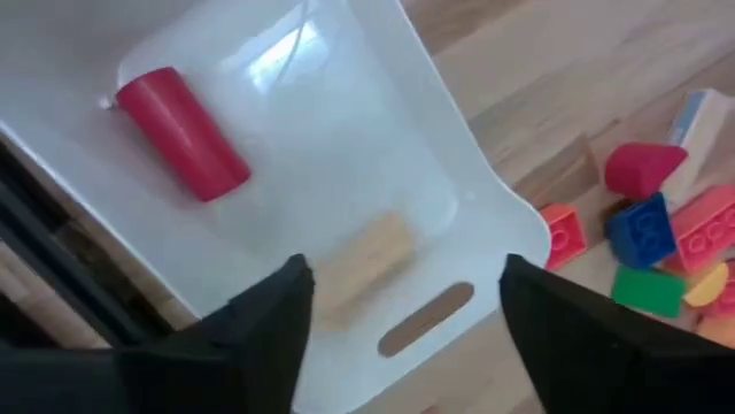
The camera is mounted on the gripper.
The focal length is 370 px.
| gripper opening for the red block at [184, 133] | 0.027 m. |
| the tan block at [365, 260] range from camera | 0.236 m. |
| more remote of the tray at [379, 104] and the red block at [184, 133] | The tray. |
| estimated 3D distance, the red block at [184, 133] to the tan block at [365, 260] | 0.125 m. |
